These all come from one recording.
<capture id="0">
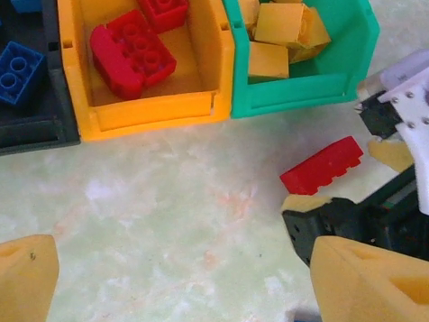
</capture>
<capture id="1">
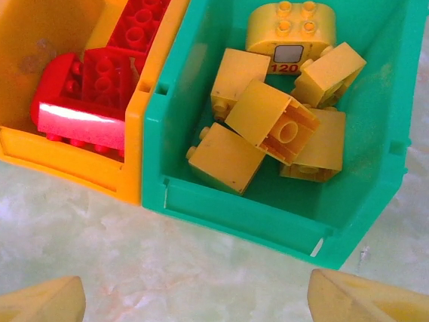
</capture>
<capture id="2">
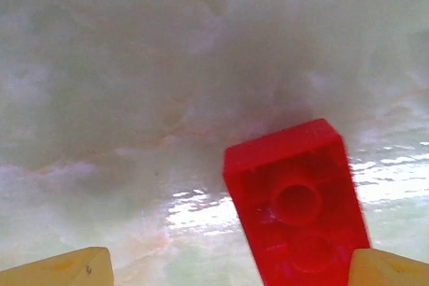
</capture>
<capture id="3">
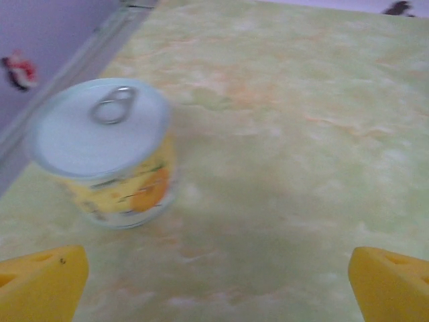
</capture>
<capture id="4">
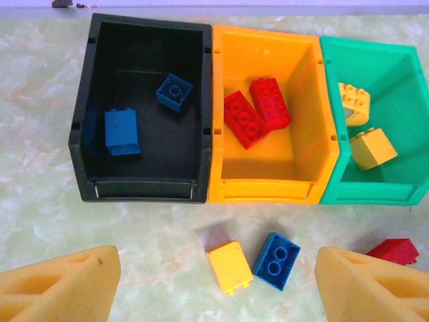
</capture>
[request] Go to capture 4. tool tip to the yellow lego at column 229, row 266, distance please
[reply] 17 cm.
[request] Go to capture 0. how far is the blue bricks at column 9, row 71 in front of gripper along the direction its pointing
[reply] 21 cm.
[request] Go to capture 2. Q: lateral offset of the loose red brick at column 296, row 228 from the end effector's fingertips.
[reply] 2 cm right.
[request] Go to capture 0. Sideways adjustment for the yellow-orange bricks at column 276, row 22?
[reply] 8 cm right.
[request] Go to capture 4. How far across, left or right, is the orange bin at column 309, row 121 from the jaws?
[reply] 10 cm right.
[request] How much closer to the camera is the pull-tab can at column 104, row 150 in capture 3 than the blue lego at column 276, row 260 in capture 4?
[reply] 14 cm.
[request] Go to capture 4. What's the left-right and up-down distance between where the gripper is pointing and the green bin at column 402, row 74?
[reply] 22 cm right / 1 cm up.
